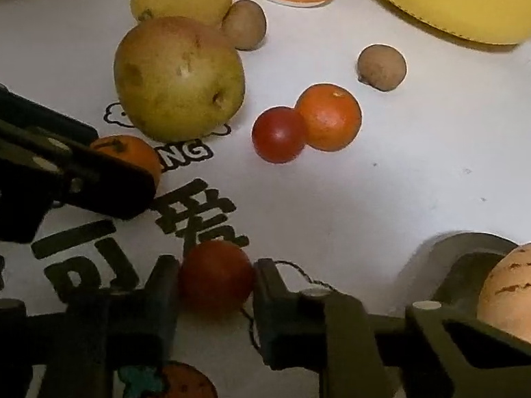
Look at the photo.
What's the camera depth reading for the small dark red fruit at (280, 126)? Its depth is about 22.0 cm.
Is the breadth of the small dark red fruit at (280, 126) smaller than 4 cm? yes
